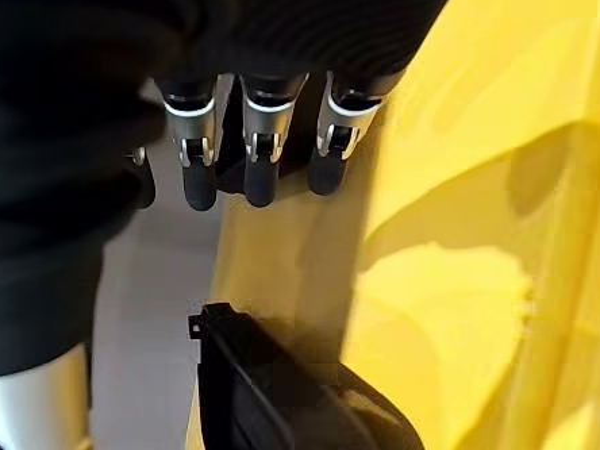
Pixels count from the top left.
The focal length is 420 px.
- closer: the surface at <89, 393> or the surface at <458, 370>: surface at <89, 393>
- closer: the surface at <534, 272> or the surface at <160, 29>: surface at <160, 29>
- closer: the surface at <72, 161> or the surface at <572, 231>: surface at <72, 161>
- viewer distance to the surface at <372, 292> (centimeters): 20.9
